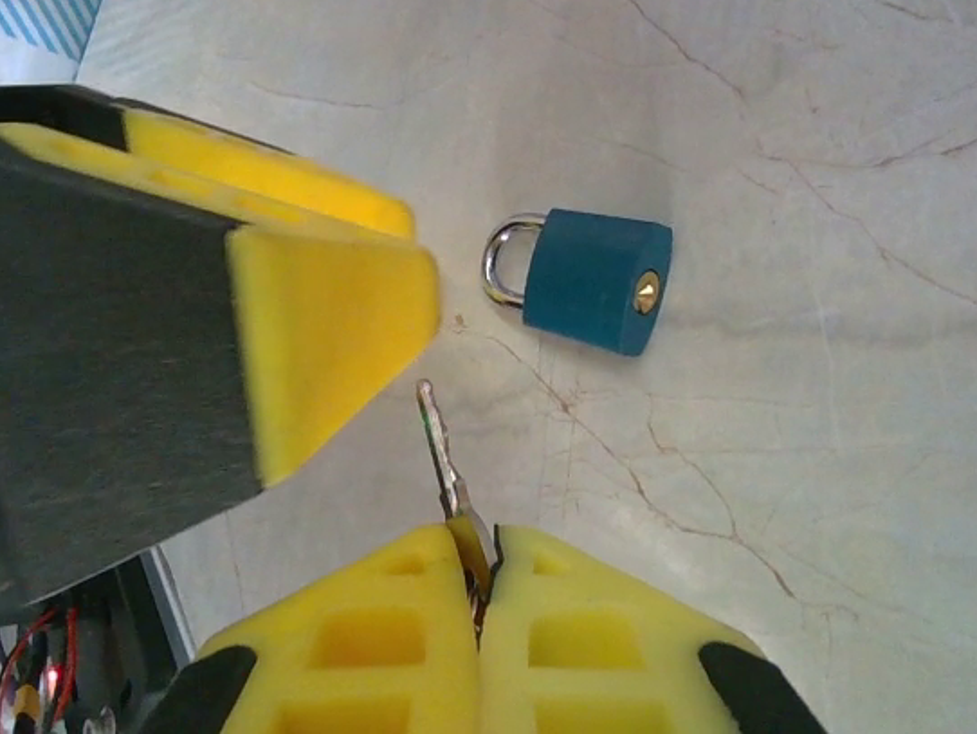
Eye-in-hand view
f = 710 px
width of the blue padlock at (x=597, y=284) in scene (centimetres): 2.4
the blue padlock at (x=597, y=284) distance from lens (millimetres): 129
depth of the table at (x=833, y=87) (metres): 0.116
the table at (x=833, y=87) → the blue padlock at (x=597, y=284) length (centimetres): 5.0
